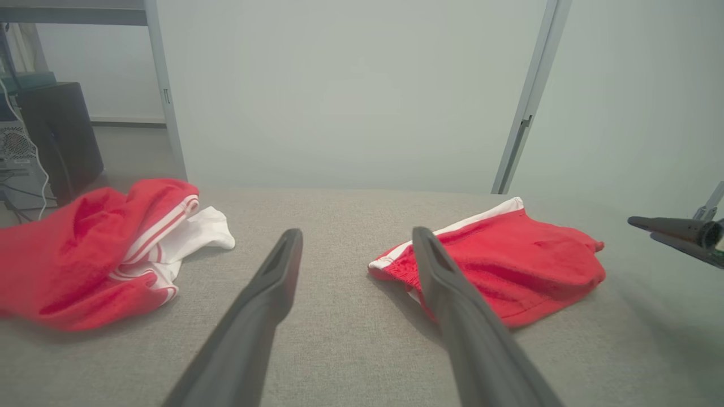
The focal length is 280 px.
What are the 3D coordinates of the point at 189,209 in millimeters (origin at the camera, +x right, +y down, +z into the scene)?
(-177, -6, 282)

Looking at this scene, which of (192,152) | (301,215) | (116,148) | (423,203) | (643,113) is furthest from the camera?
(116,148)

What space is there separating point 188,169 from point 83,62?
2556mm

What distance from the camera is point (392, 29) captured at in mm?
672

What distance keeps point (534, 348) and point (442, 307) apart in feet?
0.747

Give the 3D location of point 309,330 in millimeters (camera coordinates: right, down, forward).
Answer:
(-45, 98, 237)

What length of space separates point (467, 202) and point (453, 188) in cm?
38.9

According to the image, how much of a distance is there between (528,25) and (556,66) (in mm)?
143

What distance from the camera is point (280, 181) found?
0.808 m

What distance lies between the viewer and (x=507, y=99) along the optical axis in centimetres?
78.0

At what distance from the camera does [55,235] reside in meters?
0.225

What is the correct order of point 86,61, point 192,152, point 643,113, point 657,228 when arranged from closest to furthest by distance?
point 657,228 < point 192,152 < point 643,113 < point 86,61

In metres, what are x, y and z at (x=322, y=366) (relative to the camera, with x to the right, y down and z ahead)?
(-0.031, 0.117, 0.214)

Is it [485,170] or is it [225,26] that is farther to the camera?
[485,170]

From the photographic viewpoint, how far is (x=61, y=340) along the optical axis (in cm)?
20.7

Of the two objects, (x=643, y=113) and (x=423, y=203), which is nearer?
(x=423, y=203)

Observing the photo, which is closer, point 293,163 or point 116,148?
point 293,163

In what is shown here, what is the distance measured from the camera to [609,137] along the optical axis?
2.838 ft

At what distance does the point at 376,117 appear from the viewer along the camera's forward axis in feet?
2.513

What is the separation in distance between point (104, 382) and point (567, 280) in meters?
0.398

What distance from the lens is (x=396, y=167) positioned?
2.753 feet

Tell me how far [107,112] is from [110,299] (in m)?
3.114

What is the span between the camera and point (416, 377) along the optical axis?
214 mm
